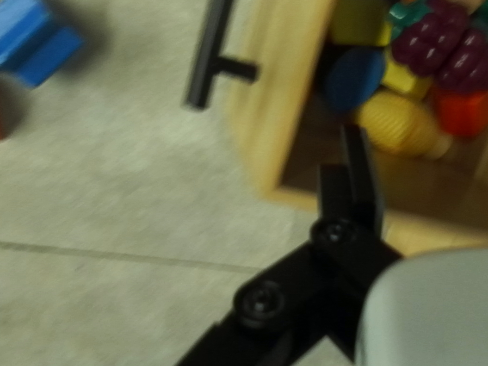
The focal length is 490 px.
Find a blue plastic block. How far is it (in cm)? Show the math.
Pixel: (59, 47)
Opposite edges: (21, 81), (76, 33)
Size in pixels = √((76 - 21)² + (81 - 33)²) = 73 px
Real size ≈ 4.0 cm
Distance from the camera = focal length × real size / size in pixels = 490 × 4.0 / 73 = 26.8 cm
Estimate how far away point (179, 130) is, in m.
0.332
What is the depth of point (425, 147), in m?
0.333
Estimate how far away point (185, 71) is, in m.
0.321
